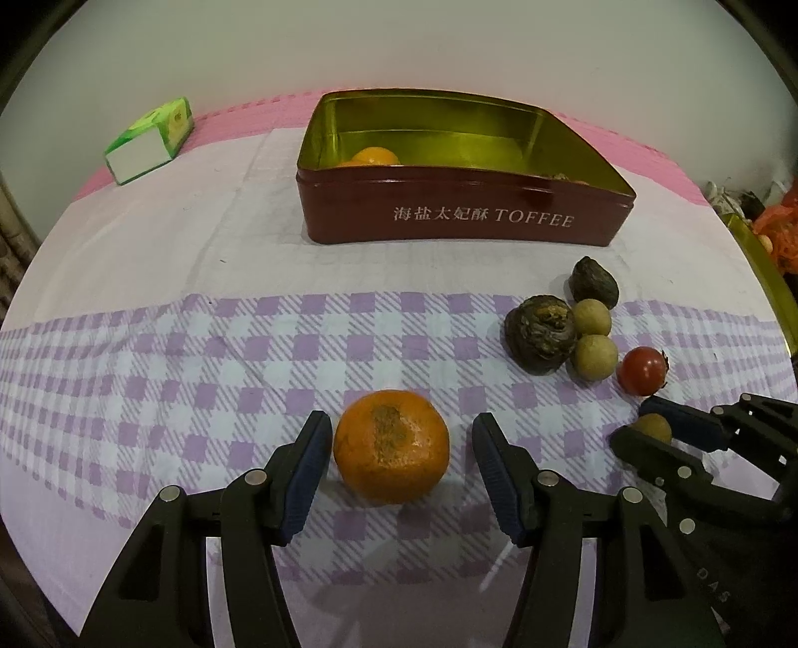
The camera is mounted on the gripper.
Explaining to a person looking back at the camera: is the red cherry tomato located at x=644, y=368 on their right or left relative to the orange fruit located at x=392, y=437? left
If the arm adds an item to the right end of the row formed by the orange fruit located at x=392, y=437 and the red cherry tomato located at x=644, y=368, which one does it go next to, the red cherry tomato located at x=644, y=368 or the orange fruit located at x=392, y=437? the red cherry tomato
